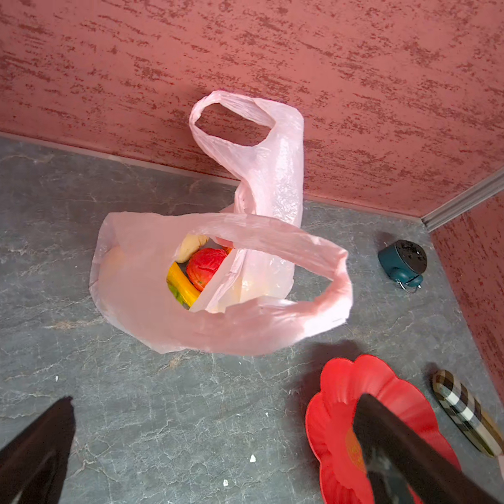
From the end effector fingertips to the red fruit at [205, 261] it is 36 cm.
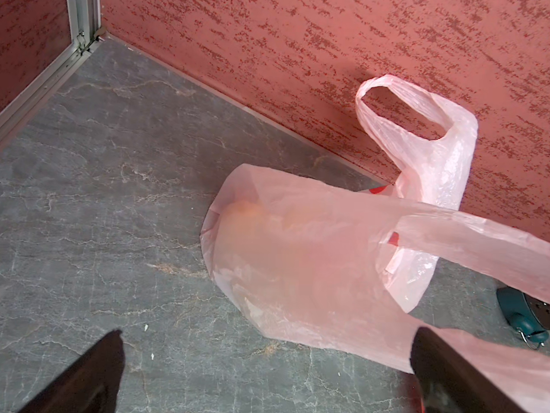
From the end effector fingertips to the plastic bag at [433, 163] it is 29 cm.
